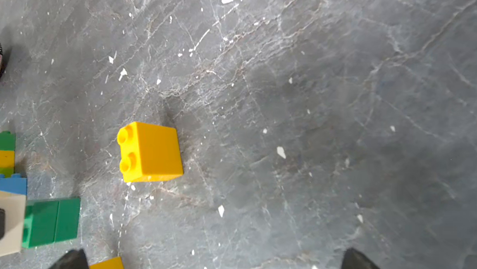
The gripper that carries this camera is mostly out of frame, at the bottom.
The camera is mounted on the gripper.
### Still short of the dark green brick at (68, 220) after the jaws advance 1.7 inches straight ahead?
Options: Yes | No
Yes

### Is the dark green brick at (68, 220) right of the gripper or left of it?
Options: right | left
left

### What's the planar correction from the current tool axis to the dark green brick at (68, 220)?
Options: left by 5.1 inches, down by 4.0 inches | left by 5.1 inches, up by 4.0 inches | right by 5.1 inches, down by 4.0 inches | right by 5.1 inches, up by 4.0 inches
left by 5.1 inches, down by 4.0 inches

